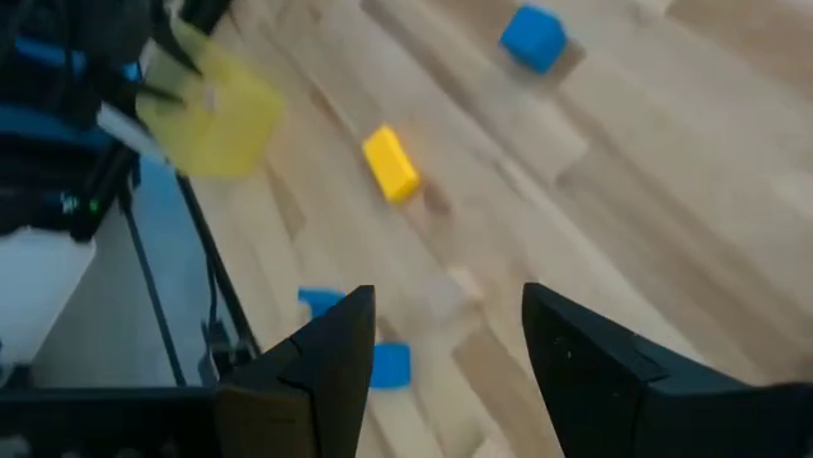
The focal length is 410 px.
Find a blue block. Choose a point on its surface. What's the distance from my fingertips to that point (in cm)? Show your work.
Where the fingertips would meet: at (454, 300), depth ~ 10.9 cm
Blue block: at (535, 37), depth ~ 27.9 cm
Ahead = object depth - fingertip depth = 27.9 - 10.9 = 17.0 cm
Right of the fingertips ~ 7.1 cm
Down from the fingertips ~ -14.9 cm
Straight-line distance = sqrt(ahead**2 + right**2 + down**2) = sqrt(17.0**2 + 7.1**2 + (-14.9)**2) = 23.7 cm
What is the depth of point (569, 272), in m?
0.276
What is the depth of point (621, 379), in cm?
6.3
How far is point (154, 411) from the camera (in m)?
0.036
